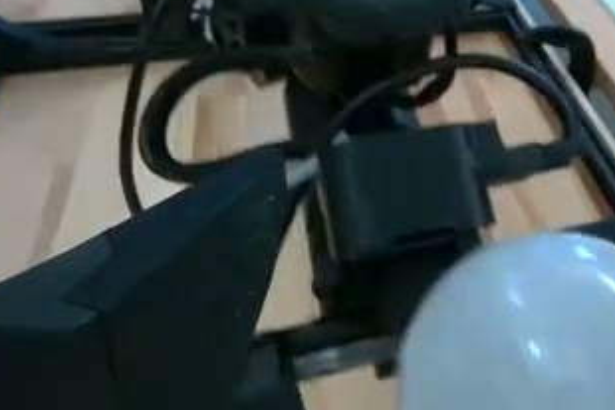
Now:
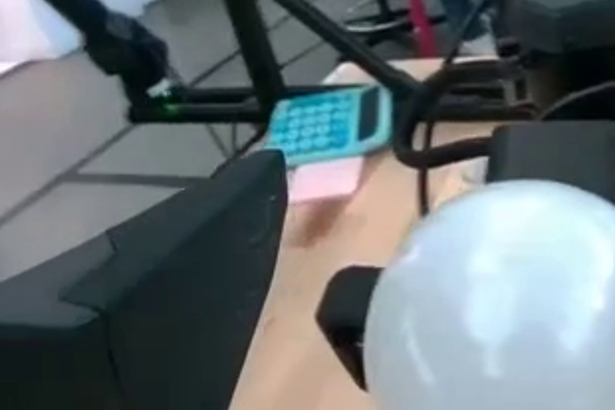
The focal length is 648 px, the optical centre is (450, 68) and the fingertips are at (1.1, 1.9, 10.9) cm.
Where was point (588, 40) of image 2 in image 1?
[404, 33]
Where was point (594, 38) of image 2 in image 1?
[409, 30]
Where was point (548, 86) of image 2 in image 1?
[326, 68]
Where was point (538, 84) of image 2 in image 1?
[319, 68]
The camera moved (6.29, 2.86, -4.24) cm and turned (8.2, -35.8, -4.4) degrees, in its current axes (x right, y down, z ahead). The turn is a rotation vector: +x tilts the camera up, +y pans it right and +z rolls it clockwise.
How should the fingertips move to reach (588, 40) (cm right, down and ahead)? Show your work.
In image 1: (404, 33)
Lens distortion: small
With the camera's turn undone = (404, 33) rotated by (-8.2, 35.8, 4.4) degrees = (851, 145)
Parallax in x = 851 - 588 = 263 px
Pixels from centre = 851 - 450 = 401 px
Depth = (focal length × move right - pixels from centre × move ahead) / parallax = (648 × 6.29 - 401 × (-4.24)) / 263 = (4075.92 - (-1700.24)) / 263 = 5776.16 / 263 = 22.0 cm
Right of the camera = (x - centre x) × depth / focal length = (588 - 450) × 22.0 / 648 = 4.7 cm
Down from the camera = (y - centre y) × depth / focal length = (40 - 68) × 22.0 / 648 = -1.0 cm
Offset = (right, down, depth) - fingertips = (4.7, -1.0, 22.0) - (1.1, 1.9, 10.9) = (3.6, -2.9, 11.1) cm
If I closed now, would that point be between the fingertips? no
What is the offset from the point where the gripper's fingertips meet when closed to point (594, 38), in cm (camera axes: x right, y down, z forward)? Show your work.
In image 1: (409, 30)
Lens distortion: small
With the camera's turn undone = (409, 30) rotated by (-8.2, 35.8, 4.4) degrees = (858, 142)
Parallax in x = 858 - 594 = 264 px
Pixels from centre = 858 - 450 = 408 px
Depth = (focal length × move right - pixels from centre × move ahead) / parallax = (648 × 6.29 - 408 × (-4.24)) / 264 = (4075.92 - (-1729.92)) / 264 = 5805.84 / 264 = 22.0 cm
Right of the camera = (x - centre x) × depth / focal length = (594 - 450) × 22.0 / 648 = 4.9 cm
Down from the camera = (y - centre y) × depth / focal length = (38 - 68) × 22.0 / 648 = -1.0 cm
Offset = (right, down, depth) - fingertips = (4.9, -1.0, 22.0) - (1.1, 1.9, 10.9) = (3.8, -2.9, 11.1) cm
If I closed now, would that point be between the fingertips? no
